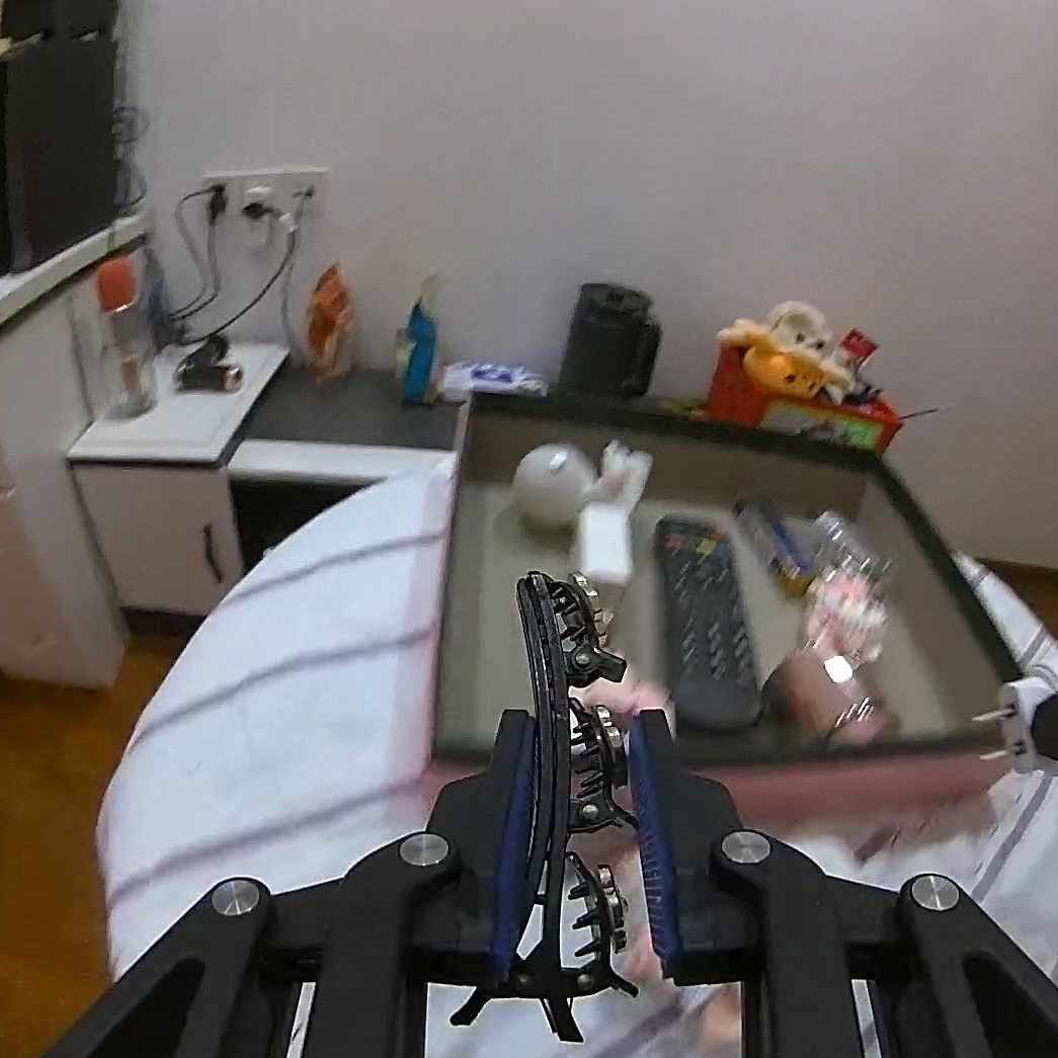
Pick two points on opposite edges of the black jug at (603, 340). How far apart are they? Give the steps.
True size ≈ 15.2 cm
Endpoints: (569, 333), (655, 352)
Size in the image = √((655 − 569)² + (352 − 333)²) = 88 px
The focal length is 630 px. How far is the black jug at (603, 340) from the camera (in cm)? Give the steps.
Distance from the camera = focal length × true size ÷ size in the image = 630 × 15.2 ÷ 88 = 108.8 cm
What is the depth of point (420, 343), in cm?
96.0
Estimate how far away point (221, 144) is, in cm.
78.3
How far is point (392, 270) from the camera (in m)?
1.008
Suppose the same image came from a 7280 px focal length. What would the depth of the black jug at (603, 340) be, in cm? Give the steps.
Distance from the camera = focal length × true size ÷ size in the image = 7280 × 15.2 ÷ 88 = 1257.5 cm
